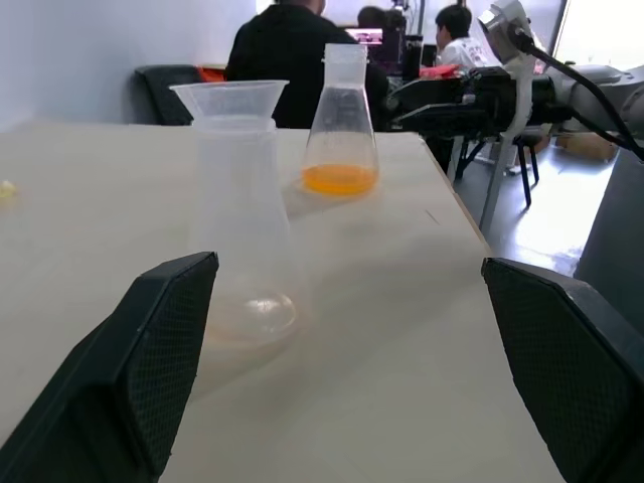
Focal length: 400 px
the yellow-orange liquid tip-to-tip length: 0.089 meters
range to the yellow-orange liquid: 0.456 meters
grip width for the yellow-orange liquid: 0.039 meters
